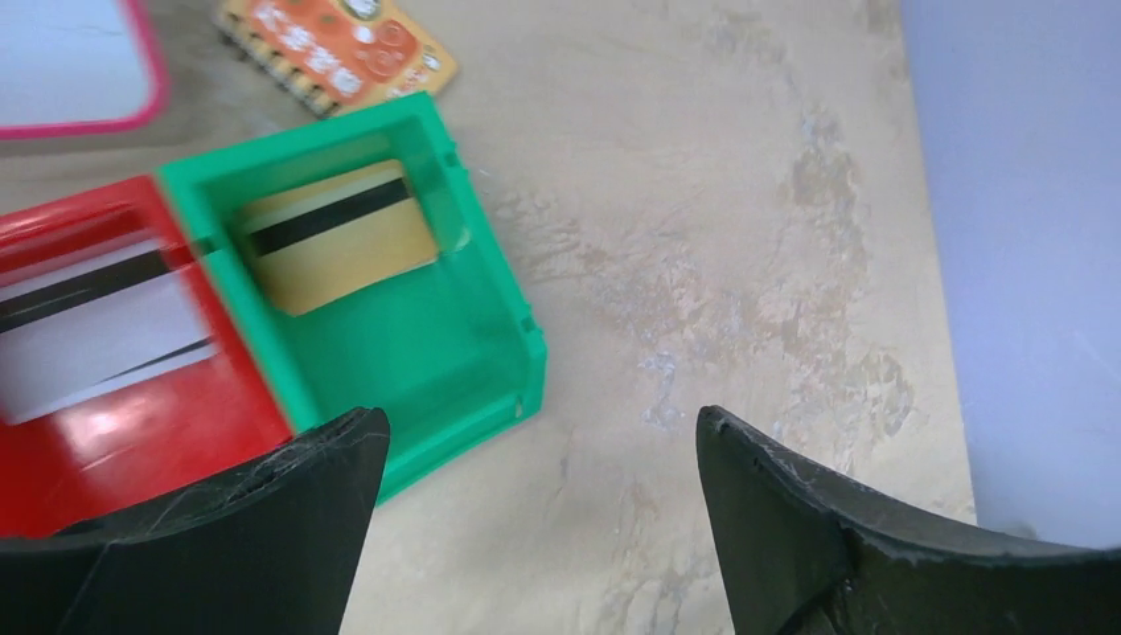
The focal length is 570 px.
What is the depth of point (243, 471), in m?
0.095
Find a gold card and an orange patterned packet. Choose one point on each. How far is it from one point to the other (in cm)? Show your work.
Gold card: at (341, 236), depth ≈ 30.2 cm
Orange patterned packet: at (337, 50), depth ≈ 31.4 cm
Gap across the image ≈ 10.5 cm
Depth gap = 31.4 − 30.2 = 1.2 cm
Distance = √(gap across the image² + depth gap²) = √(10.5² + 1.2²) = 10.6 cm
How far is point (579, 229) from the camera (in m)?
0.390
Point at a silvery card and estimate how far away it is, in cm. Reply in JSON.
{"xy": [99, 324], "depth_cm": 26.2}
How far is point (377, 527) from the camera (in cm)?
32.9
